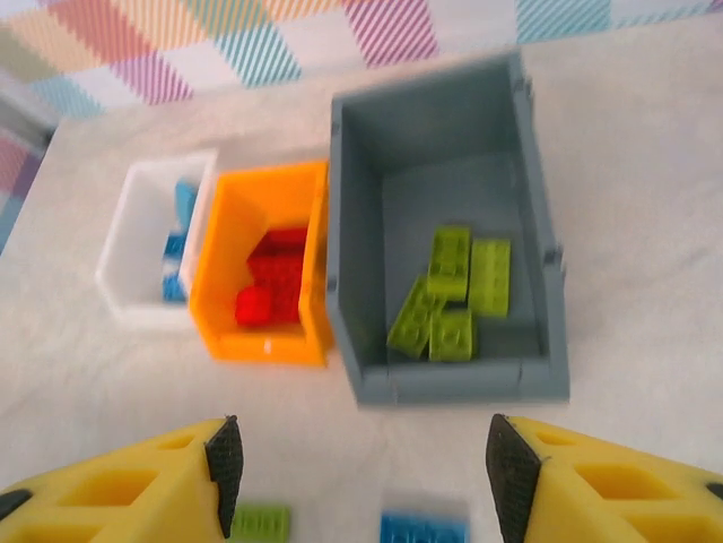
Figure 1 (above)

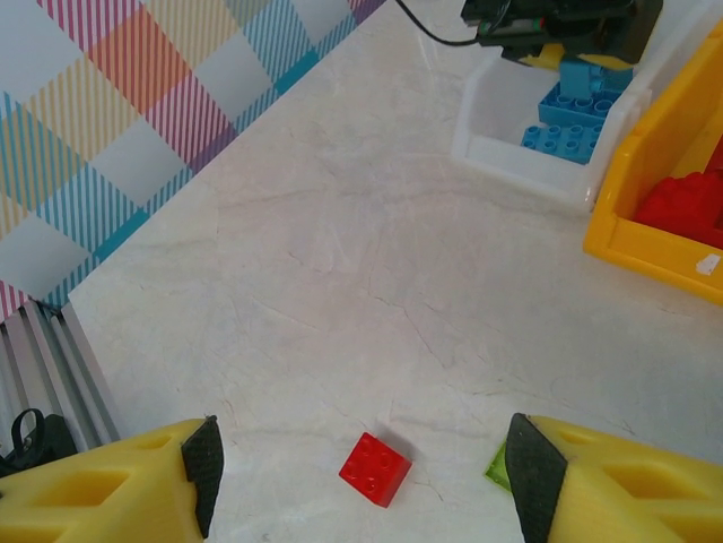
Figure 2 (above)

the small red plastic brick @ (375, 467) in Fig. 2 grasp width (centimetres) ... 3.6
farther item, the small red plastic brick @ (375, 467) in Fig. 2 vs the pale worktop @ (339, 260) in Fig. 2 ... pale worktop
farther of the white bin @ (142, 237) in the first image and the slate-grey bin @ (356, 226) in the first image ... white bin
